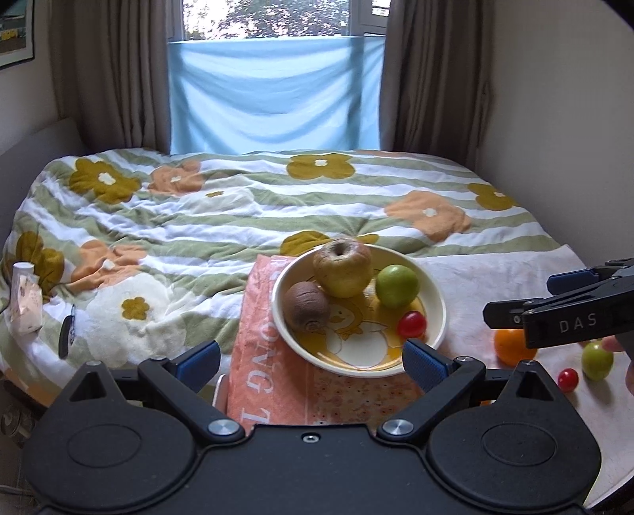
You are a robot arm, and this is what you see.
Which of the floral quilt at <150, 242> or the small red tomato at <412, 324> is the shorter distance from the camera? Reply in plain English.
Of the floral quilt and the small red tomato at <412, 324>, the shallower in depth is the small red tomato.

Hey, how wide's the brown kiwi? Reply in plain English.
The real-world width of the brown kiwi is close to 4.9 centimeters.

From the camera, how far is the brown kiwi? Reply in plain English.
The depth at the brown kiwi is 30.6 centimeters.

